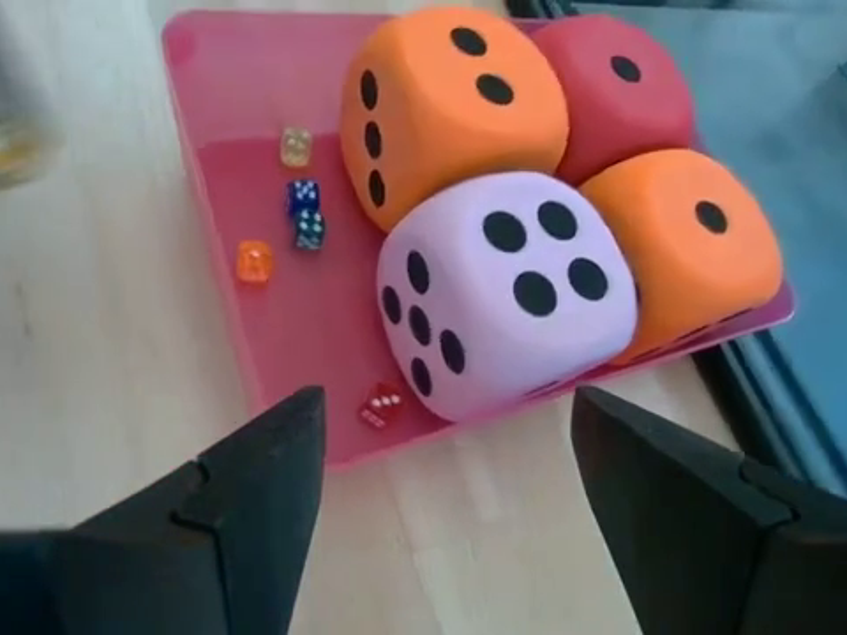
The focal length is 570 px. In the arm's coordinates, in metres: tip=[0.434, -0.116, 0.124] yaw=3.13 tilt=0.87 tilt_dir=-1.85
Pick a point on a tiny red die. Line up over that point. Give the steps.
Tiny red die: pixel (380, 408)
Going straight down, the gripper lands at: (321, 515)
Gap right in the image ~ 0.021 m
Gap up in the image ~ 0.046 m
Image right, in the arm's axes = (cos(yaw), sin(yaw)) = (cos(3.13), sin(3.13)) = (-1.000, 0.012)
Image up, in the arm's axes = (-sin(yaw), cos(yaw)) = (-0.012, -1.000)
Move = gap right * image right + gap up * image up = 0.021 * (-1.000, 0.012) + 0.046 * (-0.012, -1.000) = (-0.022, -0.046) m
Target = tip + move = (0.434, -0.116) + (-0.022, -0.046) = (0.412, -0.162) m
Length of the move = sqrt((-0.022)**2 + (-0.046)**2) = 0.051 m
Already lined up (within 0.02 m)? 0.051 >= 0.02, so no
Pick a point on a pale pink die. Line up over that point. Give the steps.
Pale pink die: pixel (505, 281)
Going straight down, the gripper lands at: (321, 515)
Gap right in the image ~ 0.044 m
Gap up in the image ~ 0.071 m
Image right, in the arm's axes = (cos(yaw), sin(yaw)) = (cos(3.13), sin(3.13)) = (-1.000, 0.012)
Image up, in the arm's axes = (-sin(yaw), cos(yaw)) = (-0.012, -1.000)
Move = gap right * image right + gap up * image up = 0.044 * (-1.000, 0.012) + 0.071 * (-0.012, -1.000) = (-0.045, -0.070) m
Target = tip + move = (0.434, -0.116) + (-0.045, -0.070) = (0.389, -0.186) m
Length of the move = sqrt((-0.045)**2 + (-0.070)**2) = 0.083 m
Already lined up (within 0.02 m)? 0.083 >= 0.02, so no
